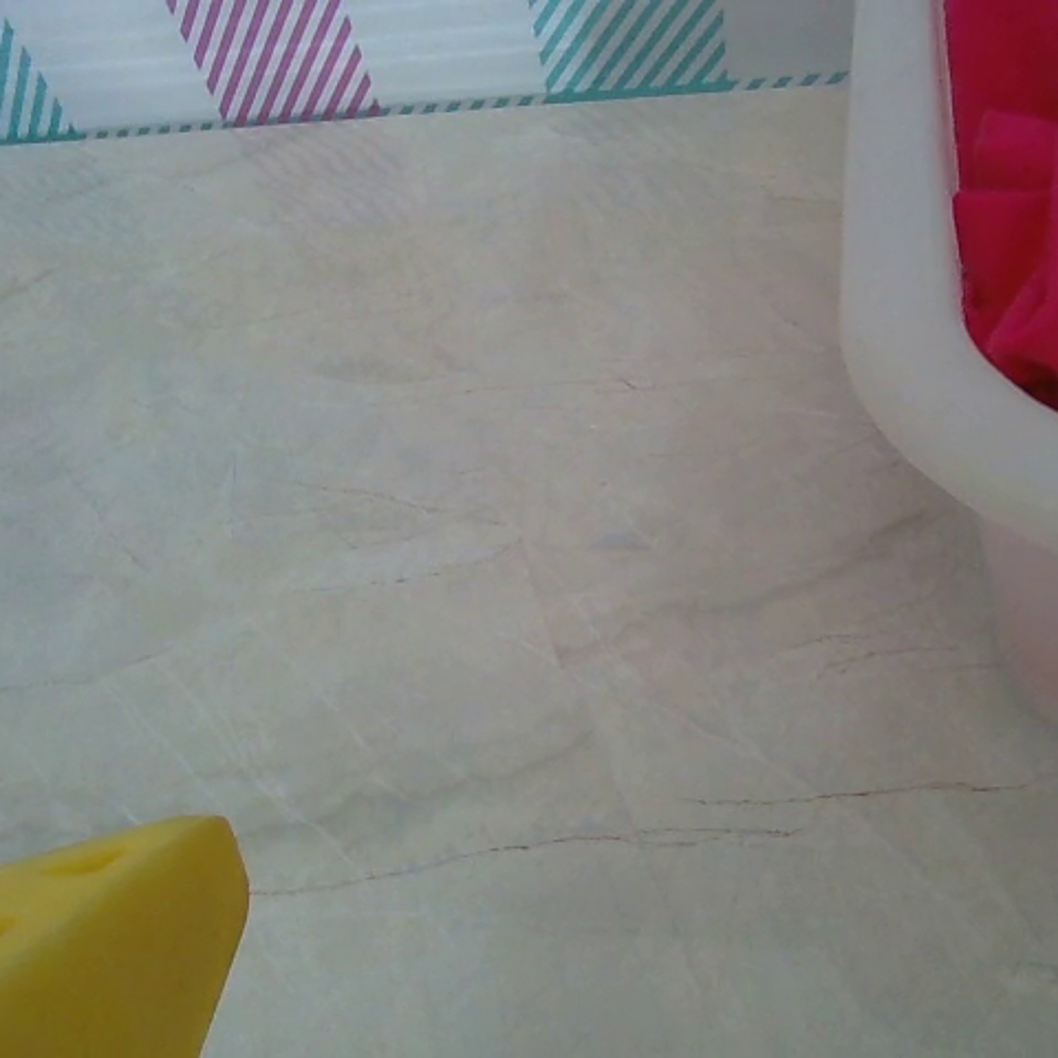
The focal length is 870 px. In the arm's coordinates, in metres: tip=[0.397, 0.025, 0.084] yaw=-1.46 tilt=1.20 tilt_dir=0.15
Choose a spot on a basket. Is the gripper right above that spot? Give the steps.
Basket: pixel (902, 287)
Going straight down, the gripper lands at: (715, 1020)
Error right in the image ≈ 0.031 m
Error up in the image ≈ 0.050 m
Image right, in the arm's axes = (cos(yaw), sin(yaw)) = (cos(-1.46), sin(-1.46)) = (0.111, -0.994)
Image up, in the arm's axes = (-sin(yaw), cos(yaw)) = (0.994, 0.111)
Move = error right × image right + error up × image up = 0.031 × (0.111, -0.994) + 0.050 × (0.994, 0.111) = (0.053, -0.025) m
New position = tip + move = (0.397, 0.025) + (0.053, -0.025) = (0.450, 0.000) m
Distance to move = √(0.053² + (-0.025)²) = 0.059 m
Lined up (within 0.02 m)? 0.059 ≥ 0.02, so no
